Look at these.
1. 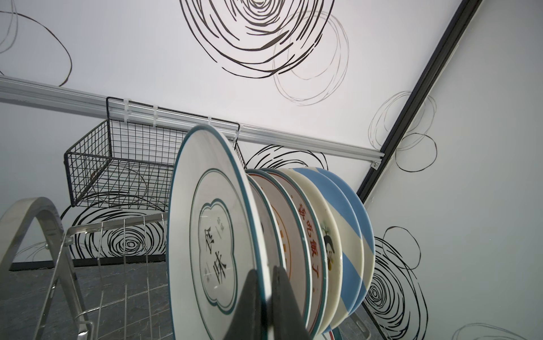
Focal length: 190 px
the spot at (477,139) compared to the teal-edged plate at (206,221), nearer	The teal-edged plate at (206,221).
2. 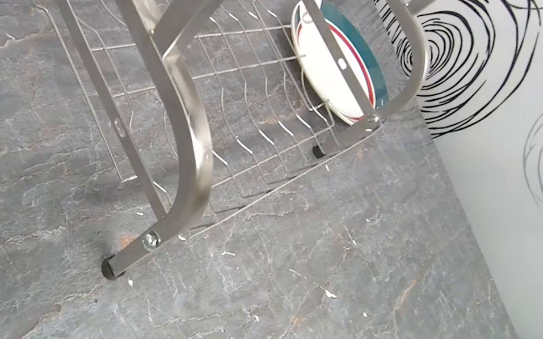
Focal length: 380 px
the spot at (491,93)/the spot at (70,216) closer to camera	The spot at (70,216).
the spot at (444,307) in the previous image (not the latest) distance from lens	48.7 centimeters.
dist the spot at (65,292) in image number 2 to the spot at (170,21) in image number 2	18.2 centimeters.
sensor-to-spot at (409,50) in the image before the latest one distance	52.1 centimeters.
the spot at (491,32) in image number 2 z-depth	77.6 centimeters.
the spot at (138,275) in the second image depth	27.2 centimeters.
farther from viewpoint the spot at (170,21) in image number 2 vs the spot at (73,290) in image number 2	The spot at (73,290) in image number 2.
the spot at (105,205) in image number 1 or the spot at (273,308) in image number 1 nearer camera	The spot at (273,308) in image number 1.
